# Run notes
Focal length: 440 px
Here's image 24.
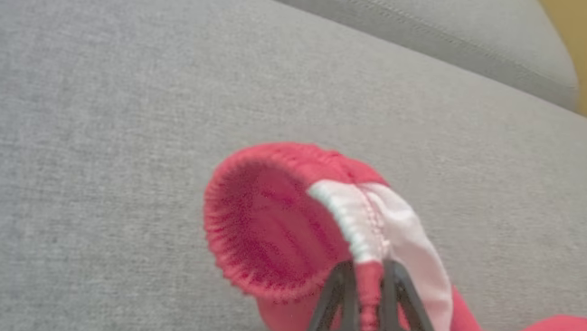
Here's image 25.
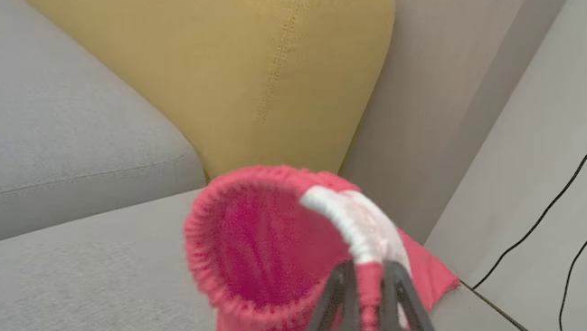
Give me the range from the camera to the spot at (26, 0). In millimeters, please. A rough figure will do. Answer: 1001
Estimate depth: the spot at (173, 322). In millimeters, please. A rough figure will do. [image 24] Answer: 137
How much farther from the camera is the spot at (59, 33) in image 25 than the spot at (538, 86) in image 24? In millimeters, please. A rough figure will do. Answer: 359
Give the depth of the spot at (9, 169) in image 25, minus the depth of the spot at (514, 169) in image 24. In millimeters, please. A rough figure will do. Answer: 298
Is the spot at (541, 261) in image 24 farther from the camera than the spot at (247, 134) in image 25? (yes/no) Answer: no
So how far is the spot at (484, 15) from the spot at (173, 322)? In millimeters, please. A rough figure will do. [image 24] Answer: 560
